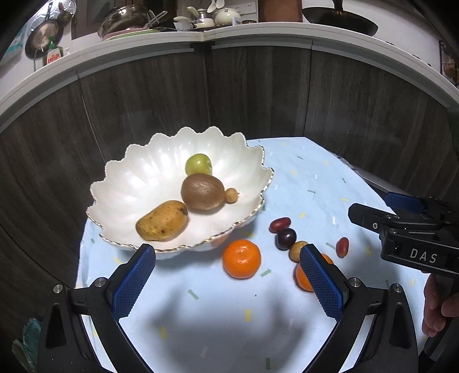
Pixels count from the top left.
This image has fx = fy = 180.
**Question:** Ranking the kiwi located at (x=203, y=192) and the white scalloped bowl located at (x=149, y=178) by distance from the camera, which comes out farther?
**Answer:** the white scalloped bowl

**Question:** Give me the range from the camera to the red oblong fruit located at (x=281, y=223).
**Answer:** 233 millimetres

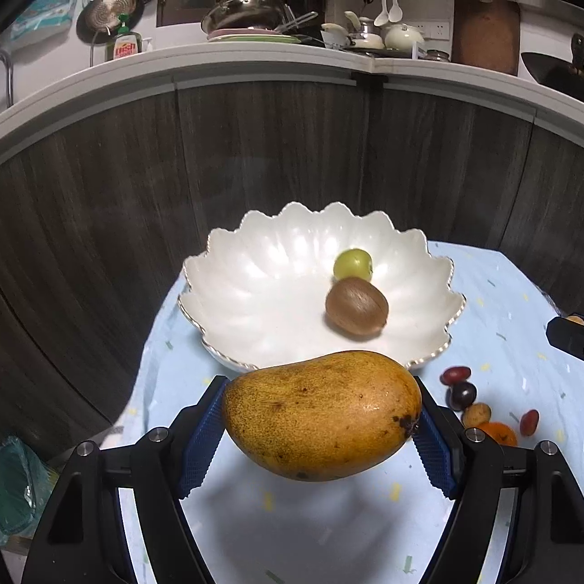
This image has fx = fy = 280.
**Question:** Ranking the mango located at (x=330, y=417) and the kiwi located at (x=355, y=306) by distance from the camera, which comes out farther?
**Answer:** the kiwi

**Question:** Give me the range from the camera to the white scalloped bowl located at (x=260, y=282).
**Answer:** 337 millimetres

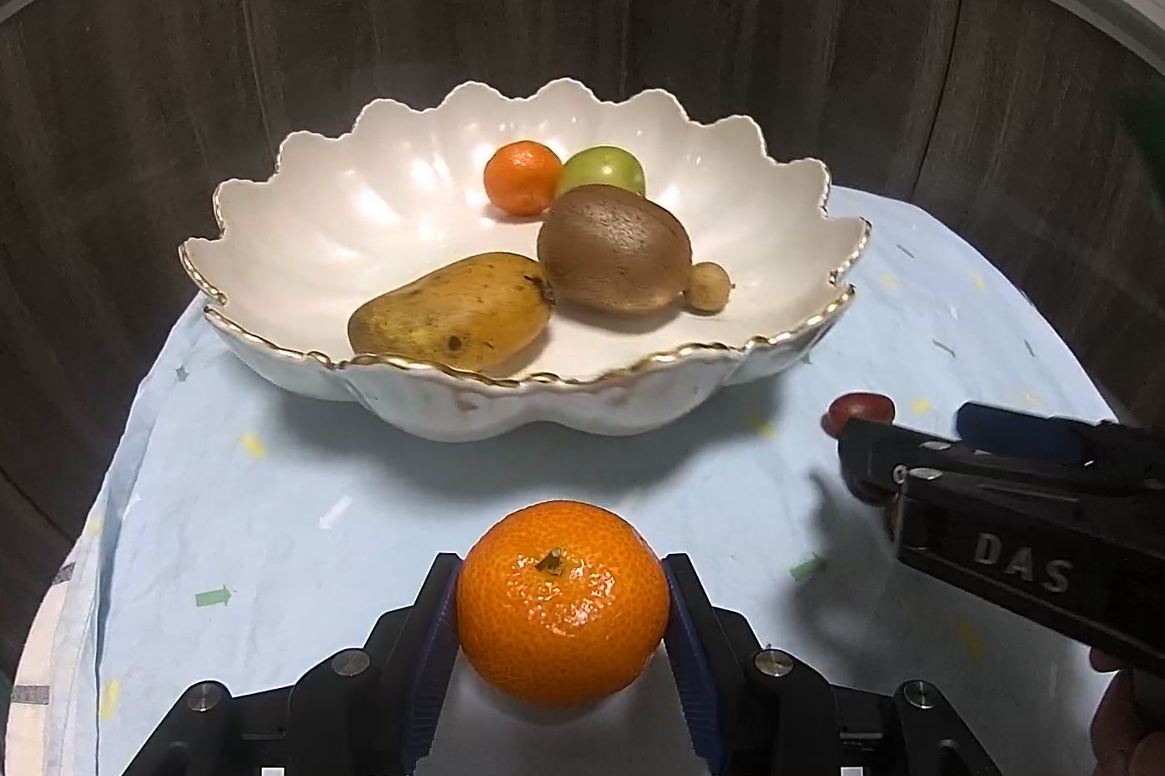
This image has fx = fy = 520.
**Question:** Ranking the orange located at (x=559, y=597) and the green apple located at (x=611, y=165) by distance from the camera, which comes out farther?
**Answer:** the green apple

